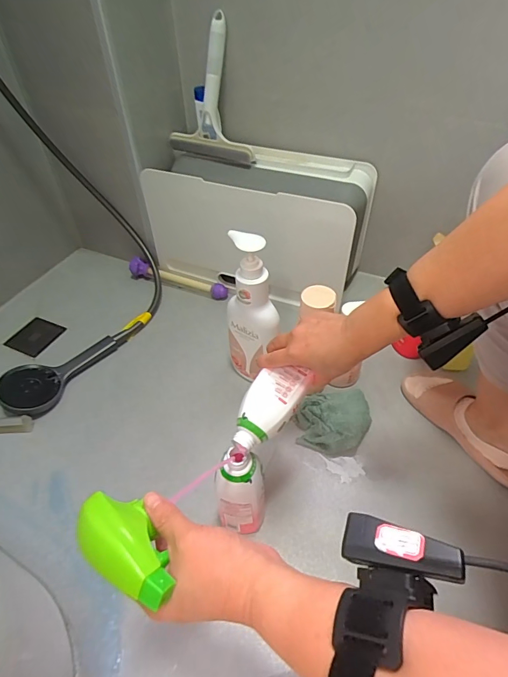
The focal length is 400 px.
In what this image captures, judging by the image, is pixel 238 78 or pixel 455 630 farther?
pixel 238 78

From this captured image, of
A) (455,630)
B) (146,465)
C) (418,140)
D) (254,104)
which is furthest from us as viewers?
(254,104)

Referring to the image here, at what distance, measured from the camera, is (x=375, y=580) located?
0.766 ft

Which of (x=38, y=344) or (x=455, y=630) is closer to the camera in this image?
(x=455, y=630)

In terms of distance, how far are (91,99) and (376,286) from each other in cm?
79.5

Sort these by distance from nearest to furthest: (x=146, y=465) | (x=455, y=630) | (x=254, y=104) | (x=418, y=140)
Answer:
1. (x=455, y=630)
2. (x=146, y=465)
3. (x=418, y=140)
4. (x=254, y=104)

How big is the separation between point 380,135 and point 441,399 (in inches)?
20.67

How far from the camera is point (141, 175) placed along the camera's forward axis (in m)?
0.874

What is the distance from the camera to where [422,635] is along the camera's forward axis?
0.624 feet

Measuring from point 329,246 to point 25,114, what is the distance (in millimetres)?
704

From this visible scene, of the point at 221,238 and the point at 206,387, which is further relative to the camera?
the point at 221,238

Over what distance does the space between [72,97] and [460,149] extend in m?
0.829

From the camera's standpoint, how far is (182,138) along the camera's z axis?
3.049ft

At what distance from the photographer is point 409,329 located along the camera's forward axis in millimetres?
394

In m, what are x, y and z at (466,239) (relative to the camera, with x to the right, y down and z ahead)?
(0.184, -0.086, 0.343)

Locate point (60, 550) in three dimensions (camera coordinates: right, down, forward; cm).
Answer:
(-28.5, 31.1, 58.2)

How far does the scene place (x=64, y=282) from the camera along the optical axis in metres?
1.050

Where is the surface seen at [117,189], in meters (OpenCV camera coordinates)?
(-0.340, -0.372, 0.985)

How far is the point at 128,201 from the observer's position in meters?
0.997

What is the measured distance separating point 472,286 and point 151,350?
2.174 ft

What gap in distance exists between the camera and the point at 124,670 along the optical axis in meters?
0.491

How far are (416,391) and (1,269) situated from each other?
108.8 centimetres

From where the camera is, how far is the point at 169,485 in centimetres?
65.5
